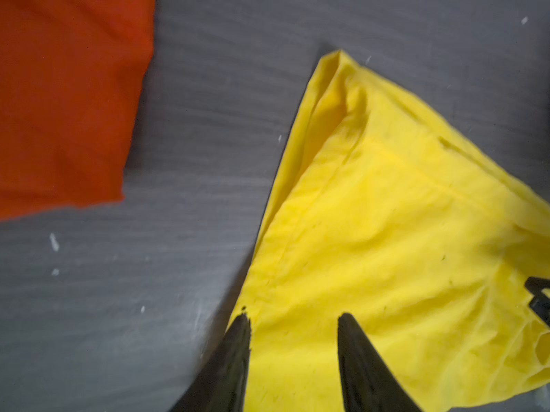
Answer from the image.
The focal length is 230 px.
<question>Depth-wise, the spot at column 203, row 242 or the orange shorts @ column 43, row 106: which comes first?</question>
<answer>the orange shorts @ column 43, row 106</answer>
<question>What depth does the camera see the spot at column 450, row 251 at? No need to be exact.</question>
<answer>25 cm</answer>
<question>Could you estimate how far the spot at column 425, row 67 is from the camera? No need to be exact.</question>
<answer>23 cm</answer>
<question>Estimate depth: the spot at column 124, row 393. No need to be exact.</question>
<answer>18 cm</answer>
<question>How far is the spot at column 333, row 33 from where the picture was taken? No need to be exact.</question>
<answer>19 cm</answer>
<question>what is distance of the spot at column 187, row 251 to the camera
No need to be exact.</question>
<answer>18 cm</answer>
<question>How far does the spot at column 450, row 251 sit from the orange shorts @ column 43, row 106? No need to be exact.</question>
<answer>34 cm</answer>
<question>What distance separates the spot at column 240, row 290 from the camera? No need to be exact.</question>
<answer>19 cm</answer>
